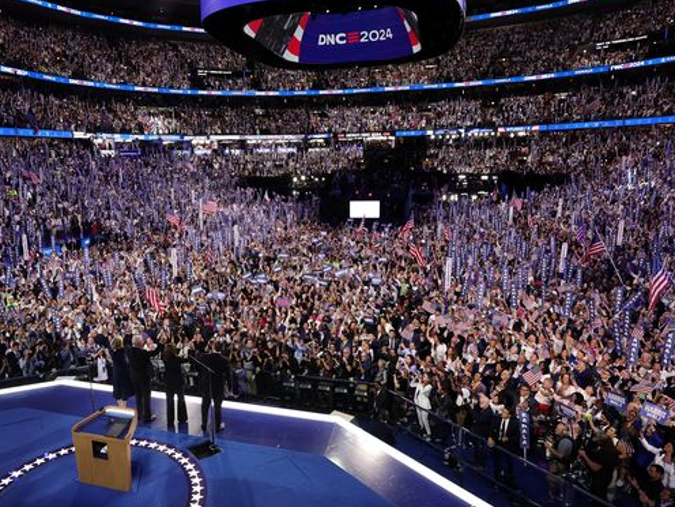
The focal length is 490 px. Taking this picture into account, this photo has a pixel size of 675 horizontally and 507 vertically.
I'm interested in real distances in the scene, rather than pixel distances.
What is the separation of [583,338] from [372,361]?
4417 mm

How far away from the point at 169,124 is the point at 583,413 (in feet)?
124

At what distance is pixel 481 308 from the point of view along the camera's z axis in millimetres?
13901

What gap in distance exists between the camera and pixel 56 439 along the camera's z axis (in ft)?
24.3

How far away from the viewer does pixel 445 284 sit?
14577 mm

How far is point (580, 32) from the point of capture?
130 feet

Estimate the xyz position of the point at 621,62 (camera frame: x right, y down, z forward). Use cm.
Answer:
(1817, -1249, 3557)

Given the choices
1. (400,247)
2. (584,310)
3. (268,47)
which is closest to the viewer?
(268,47)

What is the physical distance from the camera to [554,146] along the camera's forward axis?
3680 centimetres

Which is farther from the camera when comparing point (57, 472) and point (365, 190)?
point (365, 190)

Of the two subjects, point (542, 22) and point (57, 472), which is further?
point (542, 22)

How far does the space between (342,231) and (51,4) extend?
976 inches

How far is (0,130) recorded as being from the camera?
2511 cm

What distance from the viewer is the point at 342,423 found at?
8434 millimetres

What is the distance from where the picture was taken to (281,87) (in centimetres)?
4230

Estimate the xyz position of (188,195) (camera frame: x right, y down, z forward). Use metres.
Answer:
(-9.41, -3.62, 29.77)

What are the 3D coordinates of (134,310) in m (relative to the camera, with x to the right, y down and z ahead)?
(-6.17, 1.71, 14.08)

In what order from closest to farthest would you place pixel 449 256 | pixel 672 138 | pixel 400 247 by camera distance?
pixel 449 256, pixel 400 247, pixel 672 138

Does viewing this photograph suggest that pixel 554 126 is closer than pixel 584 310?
No

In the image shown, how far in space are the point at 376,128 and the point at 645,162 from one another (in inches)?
775

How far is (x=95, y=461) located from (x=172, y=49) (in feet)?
138

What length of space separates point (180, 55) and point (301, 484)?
4209cm

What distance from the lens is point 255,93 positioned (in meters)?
40.9
